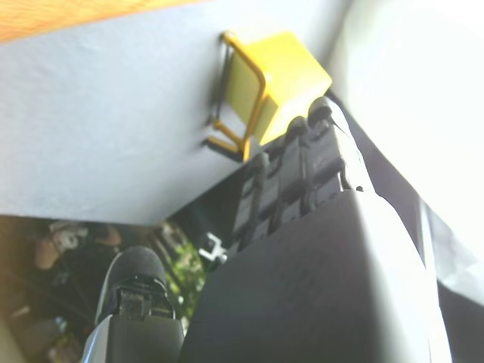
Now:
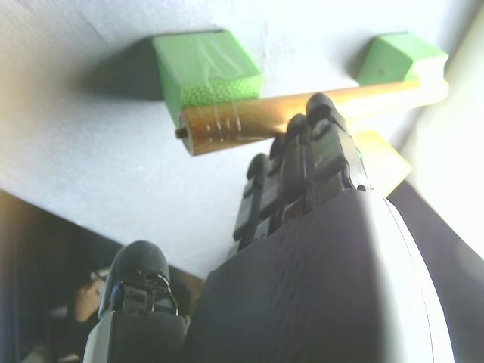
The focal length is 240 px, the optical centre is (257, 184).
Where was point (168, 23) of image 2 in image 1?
out of view
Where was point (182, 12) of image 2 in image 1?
out of view
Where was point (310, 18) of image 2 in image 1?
out of view
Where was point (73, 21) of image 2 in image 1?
out of view
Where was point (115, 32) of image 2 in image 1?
out of view
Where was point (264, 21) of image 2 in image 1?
out of view
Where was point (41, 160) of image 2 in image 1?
out of view
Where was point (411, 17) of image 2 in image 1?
out of view
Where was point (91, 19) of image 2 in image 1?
out of view
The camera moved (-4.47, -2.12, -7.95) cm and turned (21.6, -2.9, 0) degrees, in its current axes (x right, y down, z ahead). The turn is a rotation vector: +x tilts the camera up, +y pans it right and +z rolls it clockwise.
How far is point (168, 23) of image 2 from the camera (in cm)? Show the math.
Same point in image 1: out of view, so can't triangulate
Depth by eye ≈ 12.2 cm
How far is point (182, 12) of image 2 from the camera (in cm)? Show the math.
Same point in image 1: out of view, so can't triangulate
Depth by eye ≈ 12.2 cm
